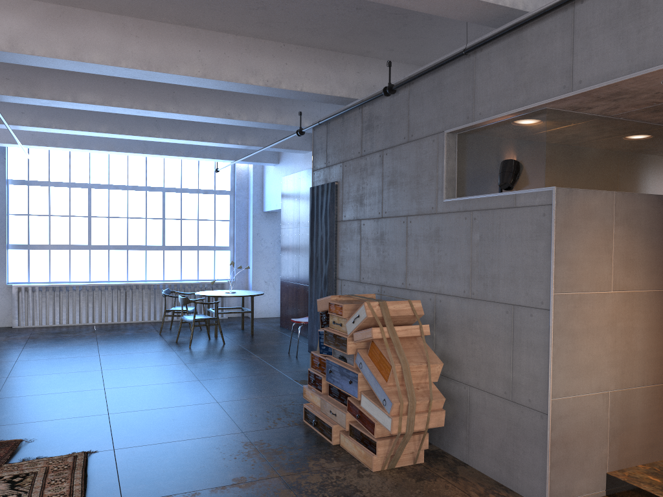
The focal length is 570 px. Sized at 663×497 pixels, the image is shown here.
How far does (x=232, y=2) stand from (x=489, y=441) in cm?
442

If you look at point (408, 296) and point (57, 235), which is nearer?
point (408, 296)

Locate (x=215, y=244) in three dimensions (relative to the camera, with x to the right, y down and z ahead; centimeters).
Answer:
(-330, -38, 1352)

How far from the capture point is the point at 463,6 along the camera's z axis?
4.12 m

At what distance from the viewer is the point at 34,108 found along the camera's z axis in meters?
8.64

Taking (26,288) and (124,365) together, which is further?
(26,288)

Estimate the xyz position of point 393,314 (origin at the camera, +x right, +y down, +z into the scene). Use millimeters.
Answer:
(303, 423, 4560)

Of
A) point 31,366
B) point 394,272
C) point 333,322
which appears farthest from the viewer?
point 31,366

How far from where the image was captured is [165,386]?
6.96 metres

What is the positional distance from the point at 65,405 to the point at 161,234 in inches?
288

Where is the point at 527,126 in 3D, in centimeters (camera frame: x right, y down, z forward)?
(123, -97, 413)

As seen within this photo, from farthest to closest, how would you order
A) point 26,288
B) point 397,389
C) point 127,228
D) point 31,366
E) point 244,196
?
point 244,196, point 127,228, point 26,288, point 31,366, point 397,389

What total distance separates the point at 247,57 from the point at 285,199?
5.75 m

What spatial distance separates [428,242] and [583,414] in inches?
75.8

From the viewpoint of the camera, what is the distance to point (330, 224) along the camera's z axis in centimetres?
702

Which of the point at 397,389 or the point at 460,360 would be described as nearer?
the point at 397,389

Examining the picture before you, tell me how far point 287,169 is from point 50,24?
21.9 ft

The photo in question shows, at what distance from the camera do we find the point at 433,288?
5034mm

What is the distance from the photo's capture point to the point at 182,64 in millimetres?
5876

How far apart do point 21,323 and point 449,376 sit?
1009cm

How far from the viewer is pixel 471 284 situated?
456 centimetres

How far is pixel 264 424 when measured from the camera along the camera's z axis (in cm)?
555

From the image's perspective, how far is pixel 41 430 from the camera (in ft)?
17.4
